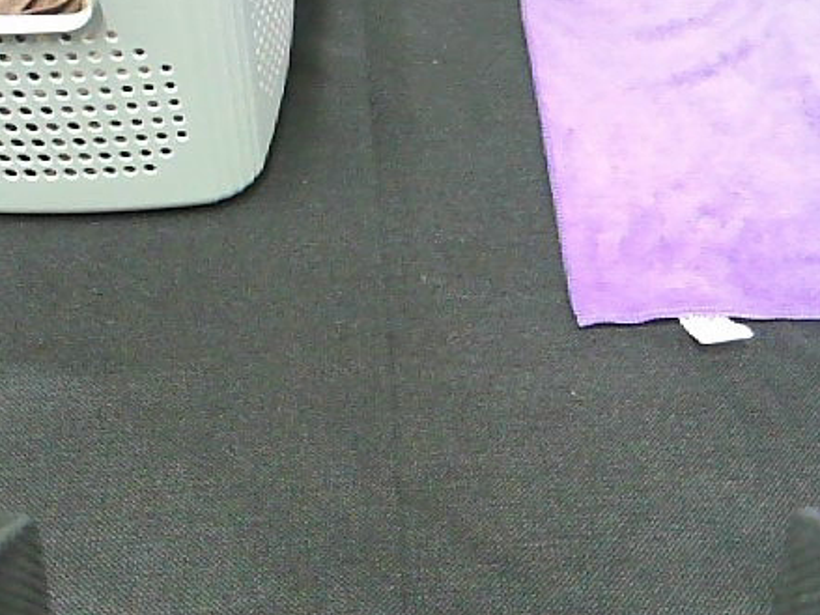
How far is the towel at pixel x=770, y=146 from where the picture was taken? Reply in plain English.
About 46.4 cm from the camera.
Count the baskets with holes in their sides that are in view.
There is one basket with holes in view.
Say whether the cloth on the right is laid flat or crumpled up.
It is laid flat.
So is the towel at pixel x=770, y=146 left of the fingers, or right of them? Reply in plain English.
Right, as far as I can tell.
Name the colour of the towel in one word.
Purple
